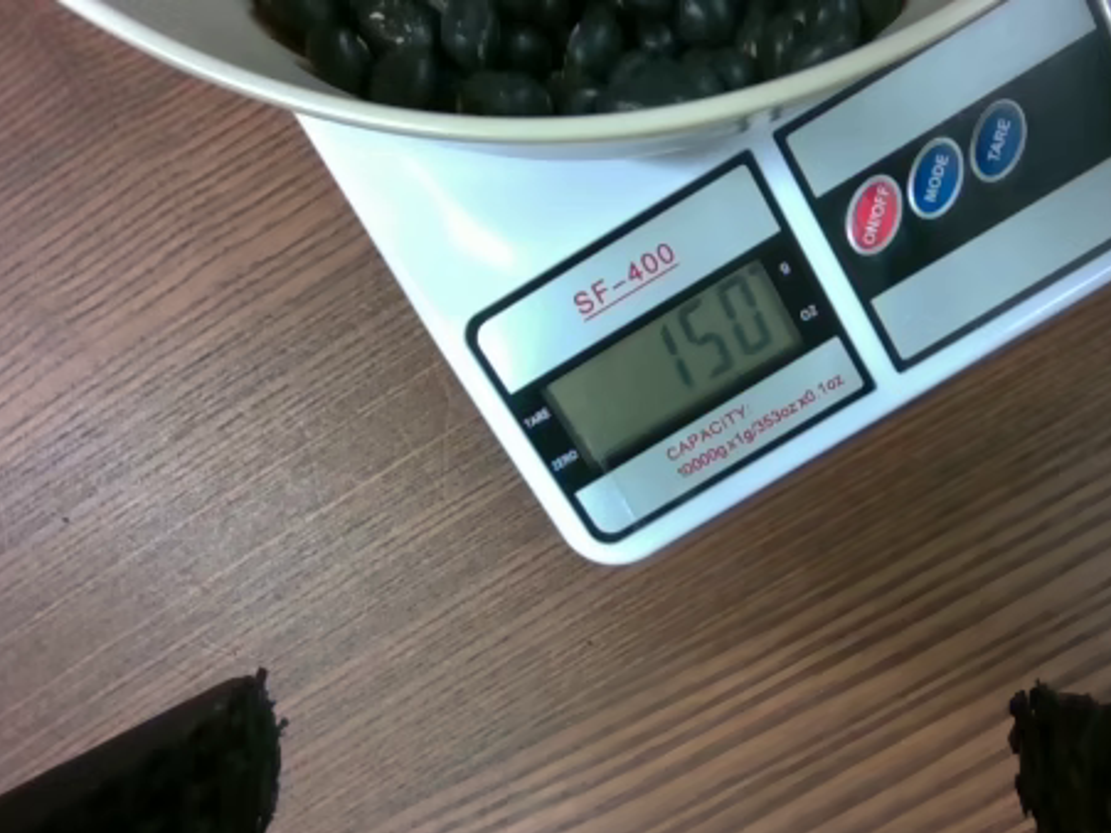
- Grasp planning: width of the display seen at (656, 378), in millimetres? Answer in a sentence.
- The estimated width of the display seen at (656, 378) is 20 millimetres.
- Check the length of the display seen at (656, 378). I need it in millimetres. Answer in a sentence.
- A ruler laid along the display seen at (656, 378) would read about 50 millimetres.
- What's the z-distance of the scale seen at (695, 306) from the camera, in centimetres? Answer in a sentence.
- In this image, the depth of the scale seen at (695, 306) is roughly 16.3 centimetres.
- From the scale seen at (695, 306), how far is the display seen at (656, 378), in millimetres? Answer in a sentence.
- As the crow flies, the scale seen at (695, 306) to the display seen at (656, 378) is 17 millimetres.
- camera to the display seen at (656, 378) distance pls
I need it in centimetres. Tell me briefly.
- The display seen at (656, 378) sits 16.5 centimetres from the camera.
